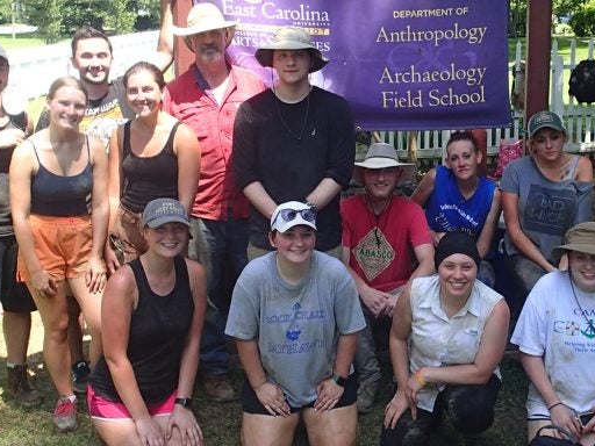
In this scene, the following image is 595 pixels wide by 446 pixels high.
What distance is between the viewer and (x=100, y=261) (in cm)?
461

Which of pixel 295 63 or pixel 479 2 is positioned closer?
pixel 295 63

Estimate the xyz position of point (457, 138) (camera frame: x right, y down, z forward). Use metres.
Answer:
(0.92, -0.48, 5.17)

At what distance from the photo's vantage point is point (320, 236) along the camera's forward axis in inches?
185

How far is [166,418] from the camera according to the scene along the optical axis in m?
4.21

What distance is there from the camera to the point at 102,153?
4.63 m

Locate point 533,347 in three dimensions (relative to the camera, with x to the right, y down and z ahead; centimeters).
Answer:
(106, 56, 403)

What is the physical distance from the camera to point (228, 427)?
4.72 m

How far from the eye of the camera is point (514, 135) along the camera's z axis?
11905 mm

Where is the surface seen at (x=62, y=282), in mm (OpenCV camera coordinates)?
(-1190, 303, 4595)

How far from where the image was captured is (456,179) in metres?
5.28

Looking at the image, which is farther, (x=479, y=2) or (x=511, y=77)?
(x=511, y=77)

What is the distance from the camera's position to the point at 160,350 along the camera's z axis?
4.22 m

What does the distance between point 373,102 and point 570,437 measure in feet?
8.73

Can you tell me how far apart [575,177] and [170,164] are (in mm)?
2243

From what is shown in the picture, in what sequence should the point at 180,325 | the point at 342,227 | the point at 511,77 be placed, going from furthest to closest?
the point at 511,77 → the point at 342,227 → the point at 180,325

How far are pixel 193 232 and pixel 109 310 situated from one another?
38.8 inches

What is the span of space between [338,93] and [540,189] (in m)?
1.49

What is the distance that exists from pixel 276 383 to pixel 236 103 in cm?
160

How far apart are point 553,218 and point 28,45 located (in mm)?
40766

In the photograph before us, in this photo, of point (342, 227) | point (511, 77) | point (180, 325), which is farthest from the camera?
point (511, 77)

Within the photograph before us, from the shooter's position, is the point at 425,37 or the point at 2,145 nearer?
the point at 2,145

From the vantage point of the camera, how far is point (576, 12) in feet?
120
